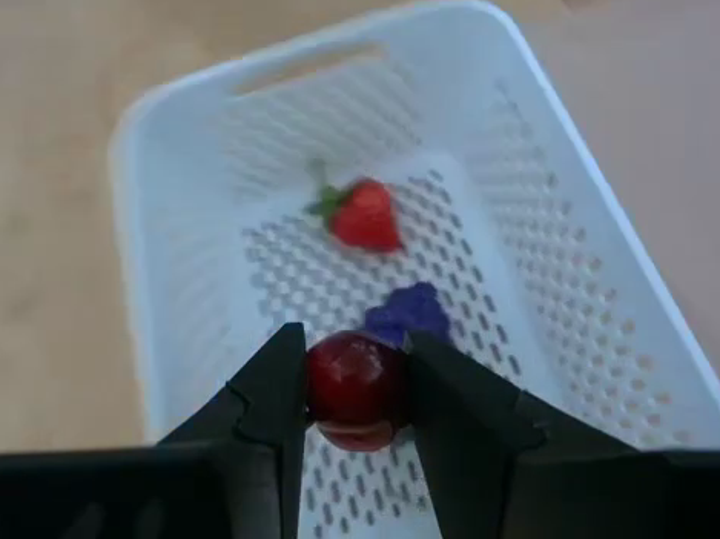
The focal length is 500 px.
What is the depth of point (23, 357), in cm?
24.5
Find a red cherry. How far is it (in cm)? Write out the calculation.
Position in the image: (355, 367)
Edge pixels: (356, 332), (356, 449)
Size in the image = 449 - 332 = 117 px
Real size: about 2.1 cm
Distance from the camera = focal length * real size / size in the image = 500 * 2.1 / 117 = 9.0 cm
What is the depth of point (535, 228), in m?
0.20
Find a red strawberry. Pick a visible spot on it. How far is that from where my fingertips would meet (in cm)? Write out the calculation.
Where the fingertips would meet: at (366, 354), depth: about 11.0 cm
Red strawberry: at (355, 209), depth: about 21.5 cm
Ahead = object depth - fingertip depth = 21.5 - 11.0 = 10.5 cm
Right of the fingertips: about 0.5 cm
Down from the fingertips: about -4.4 cm
Straight-line distance = sqrt(ahead^2 + right^2 + down^2) = sqrt(10.5^2 + 0.5^2 + (-4.4)^2) = 11.4 cm
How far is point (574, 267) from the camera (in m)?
0.18
